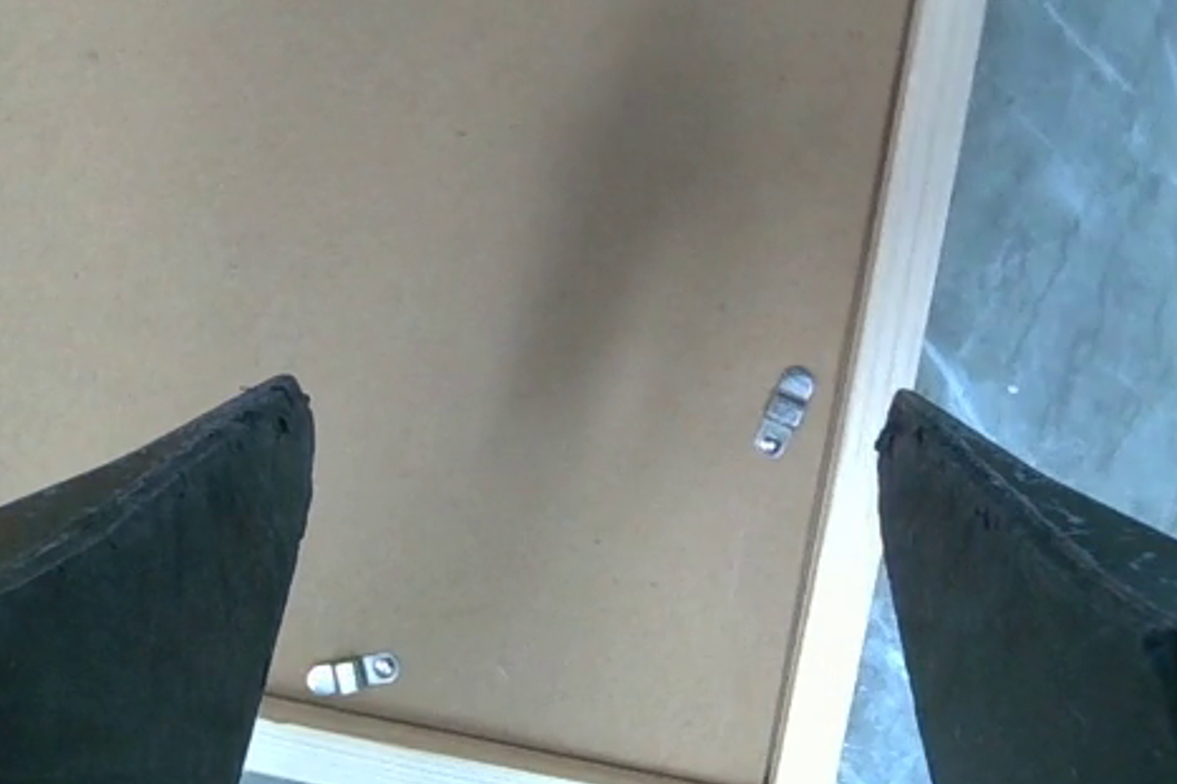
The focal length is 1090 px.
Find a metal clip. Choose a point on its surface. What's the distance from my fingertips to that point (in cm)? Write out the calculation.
Where the fingertips would meet: pixel (594, 407), depth: about 14.9 cm
Metal clip: pixel (795, 386), depth: about 26.9 cm
Ahead = object depth - fingertip depth = 26.9 - 14.9 = 12.0 cm
Right of the fingertips: about 4.4 cm
Down from the fingertips: about 0.9 cm
Total distance = sqrt(ahead^2 + right^2 + down^2) = sqrt(12.0^2 + 4.4^2 + 0.9^2) = 12.8 cm
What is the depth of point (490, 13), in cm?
26.8
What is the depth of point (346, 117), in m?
0.270
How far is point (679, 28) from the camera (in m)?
0.267
